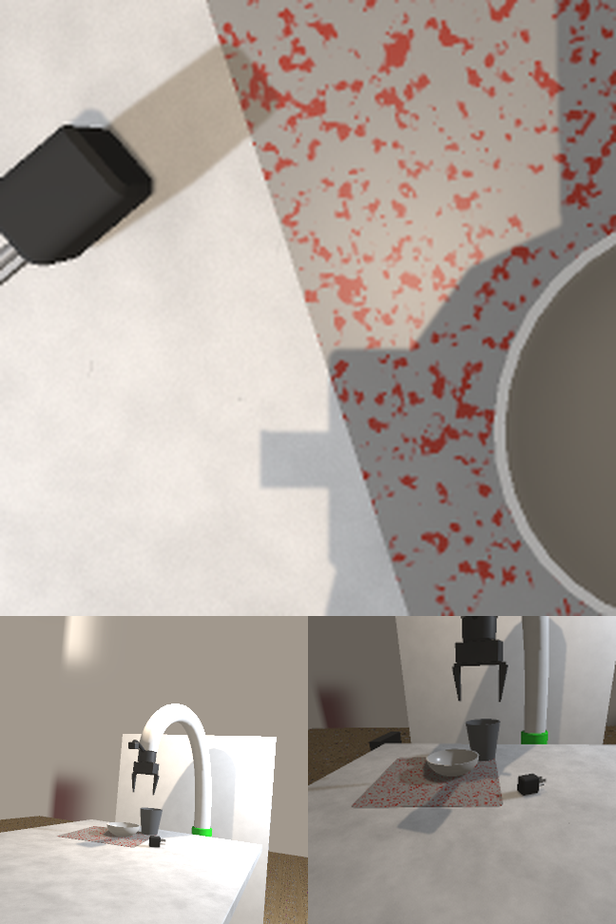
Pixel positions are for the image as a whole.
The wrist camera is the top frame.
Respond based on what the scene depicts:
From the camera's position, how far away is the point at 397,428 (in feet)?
1.040

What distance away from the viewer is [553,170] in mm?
299

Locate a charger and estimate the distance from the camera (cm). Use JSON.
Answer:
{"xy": [59, 201], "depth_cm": 28.8}

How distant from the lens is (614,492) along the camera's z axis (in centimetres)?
30.4

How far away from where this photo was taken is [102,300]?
12.81 inches

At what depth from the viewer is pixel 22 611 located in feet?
1.127

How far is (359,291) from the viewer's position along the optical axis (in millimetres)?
313
